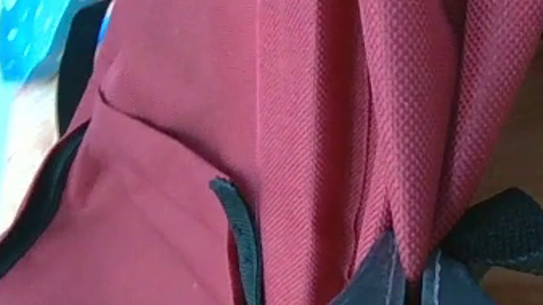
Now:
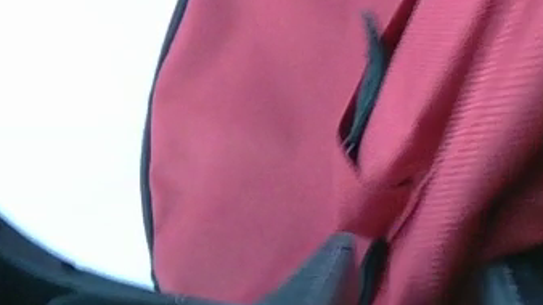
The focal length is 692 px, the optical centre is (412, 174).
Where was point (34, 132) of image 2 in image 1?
out of view
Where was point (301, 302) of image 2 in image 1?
on the gripper
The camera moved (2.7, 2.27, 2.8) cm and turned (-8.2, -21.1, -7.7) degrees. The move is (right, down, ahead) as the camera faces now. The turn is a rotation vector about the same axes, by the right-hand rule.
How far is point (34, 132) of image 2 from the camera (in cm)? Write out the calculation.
Same point in image 1: out of view, so can't triangulate
Depth ≈ 63.5 cm
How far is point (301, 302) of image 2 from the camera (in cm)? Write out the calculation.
Same point in image 1: it moves with the camera, so can't triangulate
Depth ≈ 10.7 cm
